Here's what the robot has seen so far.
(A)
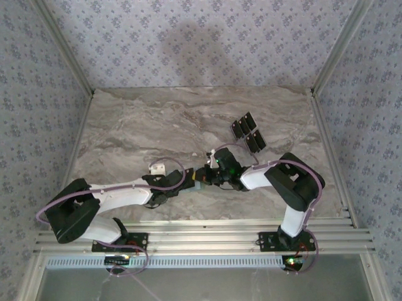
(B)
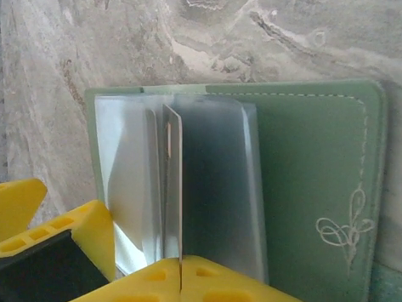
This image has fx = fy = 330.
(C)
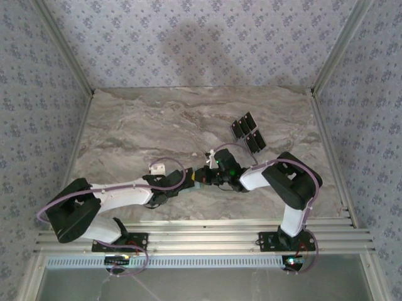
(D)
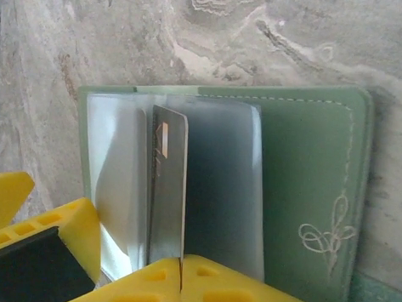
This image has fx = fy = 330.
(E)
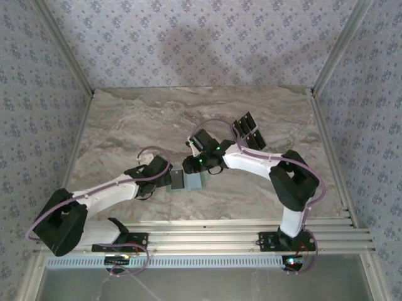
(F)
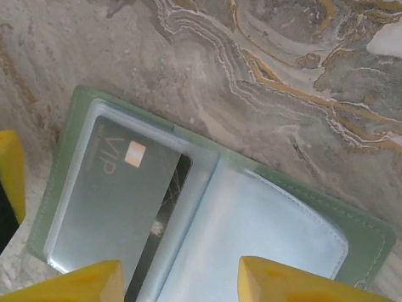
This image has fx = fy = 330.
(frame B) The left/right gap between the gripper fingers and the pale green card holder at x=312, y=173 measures 33 mm right.
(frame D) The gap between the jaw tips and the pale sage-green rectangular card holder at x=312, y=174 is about 45 mm.
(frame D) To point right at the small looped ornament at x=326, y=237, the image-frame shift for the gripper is up.
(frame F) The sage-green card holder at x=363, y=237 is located 83 mm from the end effector's fingertips.
